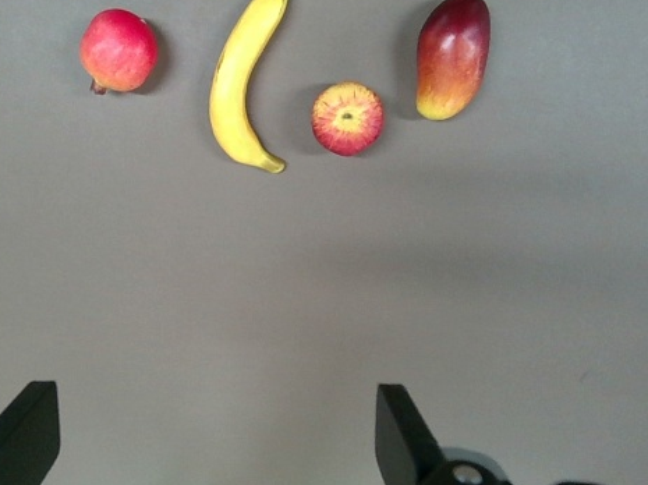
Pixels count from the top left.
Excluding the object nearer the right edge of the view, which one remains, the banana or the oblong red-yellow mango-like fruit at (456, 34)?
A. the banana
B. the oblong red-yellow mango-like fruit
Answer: A. the banana
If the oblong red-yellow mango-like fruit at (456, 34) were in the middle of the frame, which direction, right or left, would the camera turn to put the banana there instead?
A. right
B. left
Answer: B. left
